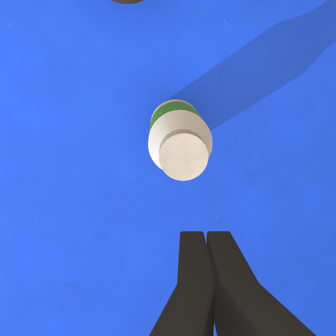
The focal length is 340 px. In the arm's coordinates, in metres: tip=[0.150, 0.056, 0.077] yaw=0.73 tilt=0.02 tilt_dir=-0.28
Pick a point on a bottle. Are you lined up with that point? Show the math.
Bottle: pixel (179, 140)
Spot straight below the gripper: (182, 159)
Gap right in the image: about -0.001 m
Gap up in the image: about 0.012 m
Image right, in the arm's axes = (cos(yaw), sin(yaw)) = (cos(0.73), sin(0.73)) = (0.745, 0.667)
Image up, in the arm's axes = (-sin(yaw), cos(yaw)) = (-0.667, 0.745)
Move = gap right * image right + gap up * image up = -0.001 * (0.745, 0.667) + 0.012 * (-0.667, 0.745) = (-0.009, 0.008) m
Goal = tip + move = (0.150, 0.056) + (-0.009, 0.008) = (0.141, 0.064) m
Distance to move = sqrt((-0.009)^2 + 0.008^2) = 0.012 m
Lined up (within 0.02 m)? 0.012 < 0.02, so yes
